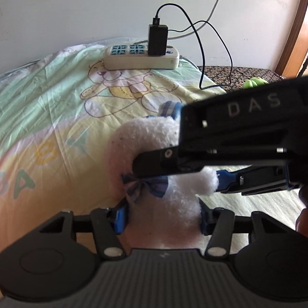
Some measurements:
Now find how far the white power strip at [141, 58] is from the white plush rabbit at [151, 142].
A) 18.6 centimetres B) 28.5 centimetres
B)

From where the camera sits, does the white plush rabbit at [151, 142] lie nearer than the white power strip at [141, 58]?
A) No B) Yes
B)

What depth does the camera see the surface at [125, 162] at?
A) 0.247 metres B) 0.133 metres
B)

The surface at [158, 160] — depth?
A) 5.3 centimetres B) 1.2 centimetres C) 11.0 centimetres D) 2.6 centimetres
C)

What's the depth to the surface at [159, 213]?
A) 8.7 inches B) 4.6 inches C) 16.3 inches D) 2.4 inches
B)

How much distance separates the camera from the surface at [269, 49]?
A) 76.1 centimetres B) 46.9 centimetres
A)

